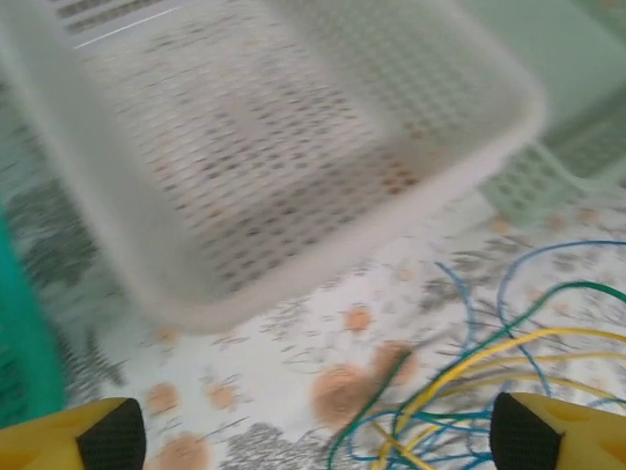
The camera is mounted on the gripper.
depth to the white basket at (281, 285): 0.209 metres
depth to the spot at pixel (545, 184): 0.298 metres
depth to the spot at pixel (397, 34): 0.336 metres
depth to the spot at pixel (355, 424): 0.282 metres
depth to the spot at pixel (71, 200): 0.337 metres
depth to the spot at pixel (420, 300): 0.322 metres
